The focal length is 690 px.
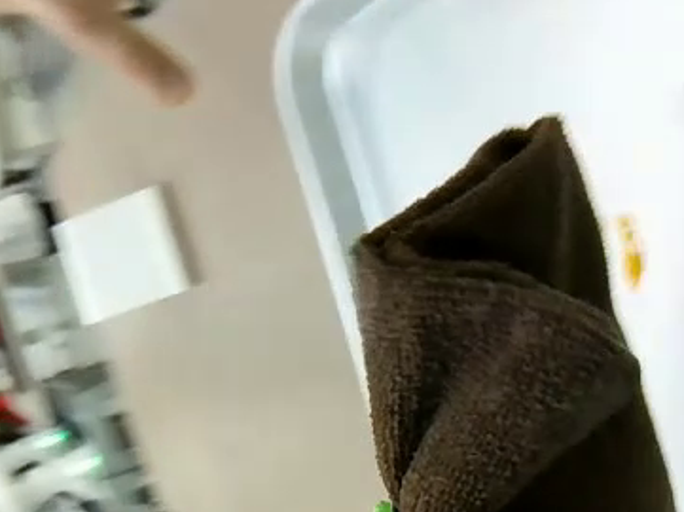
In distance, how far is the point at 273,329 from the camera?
0.541 meters

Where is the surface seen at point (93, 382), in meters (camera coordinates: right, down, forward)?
(-0.925, 0.458, 2.433)

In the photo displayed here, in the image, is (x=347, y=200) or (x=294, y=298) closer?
(x=347, y=200)

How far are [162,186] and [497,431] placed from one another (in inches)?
22.78

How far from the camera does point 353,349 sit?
454mm

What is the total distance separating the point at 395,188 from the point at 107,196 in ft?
1.722

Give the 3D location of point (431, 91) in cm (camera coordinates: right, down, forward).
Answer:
(4.4, -8.2, 33.6)

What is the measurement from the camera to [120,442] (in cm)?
230.2

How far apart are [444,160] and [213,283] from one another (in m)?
0.327

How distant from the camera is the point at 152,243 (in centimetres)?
62.4

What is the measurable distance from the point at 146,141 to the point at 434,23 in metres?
0.403

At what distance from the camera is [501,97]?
303mm

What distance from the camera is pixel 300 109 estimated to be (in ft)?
1.296

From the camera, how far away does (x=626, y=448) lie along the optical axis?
0.432 feet

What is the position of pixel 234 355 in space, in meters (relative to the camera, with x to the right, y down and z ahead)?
(-0.098, 0.090, 0.618)

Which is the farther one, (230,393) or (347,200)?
(230,393)

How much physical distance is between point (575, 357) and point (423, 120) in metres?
0.247

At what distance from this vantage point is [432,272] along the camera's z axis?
0.411ft

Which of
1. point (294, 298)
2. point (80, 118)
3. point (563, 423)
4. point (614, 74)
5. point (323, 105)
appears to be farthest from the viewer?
point (80, 118)

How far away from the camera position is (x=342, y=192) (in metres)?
0.400

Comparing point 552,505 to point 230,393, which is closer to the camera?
point 552,505

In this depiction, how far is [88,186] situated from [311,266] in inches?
19.71

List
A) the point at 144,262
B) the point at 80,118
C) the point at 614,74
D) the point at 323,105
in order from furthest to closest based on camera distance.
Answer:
the point at 80,118 > the point at 144,262 > the point at 323,105 > the point at 614,74
